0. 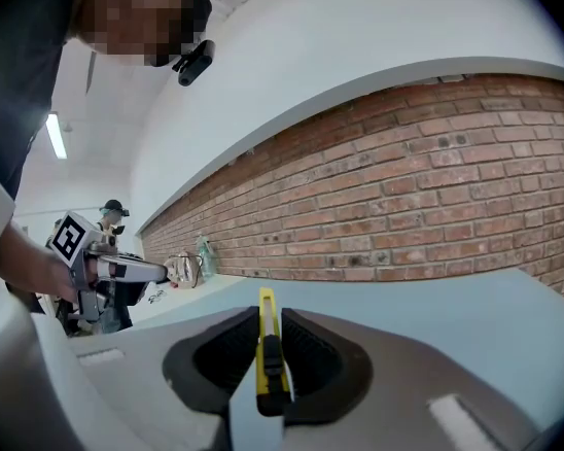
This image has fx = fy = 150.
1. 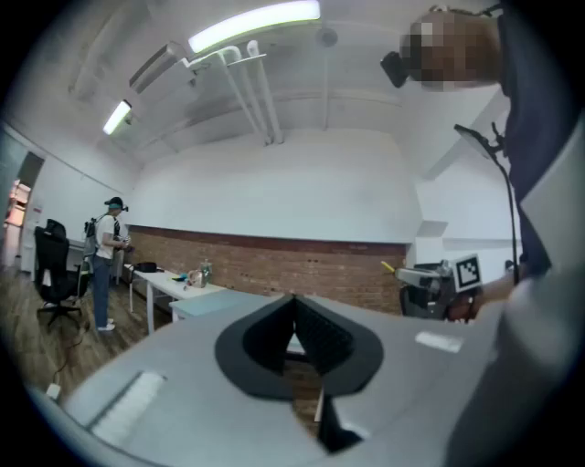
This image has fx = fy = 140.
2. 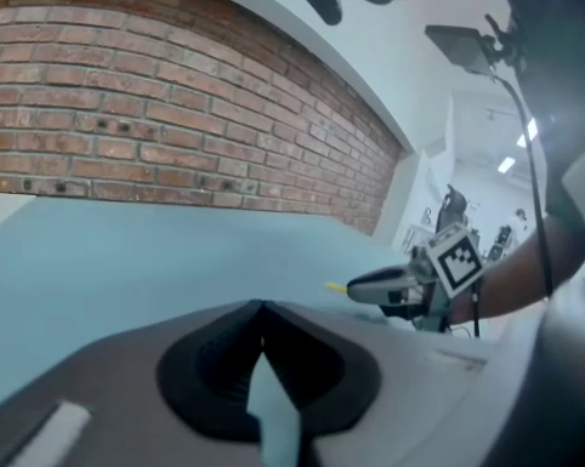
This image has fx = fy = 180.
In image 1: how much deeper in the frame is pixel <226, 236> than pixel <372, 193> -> My estimate is 10.2 inches.
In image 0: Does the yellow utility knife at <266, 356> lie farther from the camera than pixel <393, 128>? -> no
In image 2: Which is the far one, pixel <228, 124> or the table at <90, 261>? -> The more distant is pixel <228, 124>.
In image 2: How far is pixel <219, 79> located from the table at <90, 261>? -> My estimate is 21.6 inches.
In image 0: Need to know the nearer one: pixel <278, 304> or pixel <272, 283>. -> Should be pixel <278, 304>.
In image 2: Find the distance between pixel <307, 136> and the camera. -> Depth: 27.6 inches.
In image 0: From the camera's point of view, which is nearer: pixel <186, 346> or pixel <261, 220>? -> Pixel <186, 346> is nearer the lens.
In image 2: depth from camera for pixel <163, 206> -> It's 17.4 inches away.
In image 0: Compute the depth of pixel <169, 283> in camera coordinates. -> 30.2 inches or so.
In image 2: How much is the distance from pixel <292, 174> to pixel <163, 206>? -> It's about 19.6 inches.
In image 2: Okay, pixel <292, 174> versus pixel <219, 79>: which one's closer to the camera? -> It's pixel <219, 79>.
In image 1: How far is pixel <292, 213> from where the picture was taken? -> Depth: 58.2 inches.
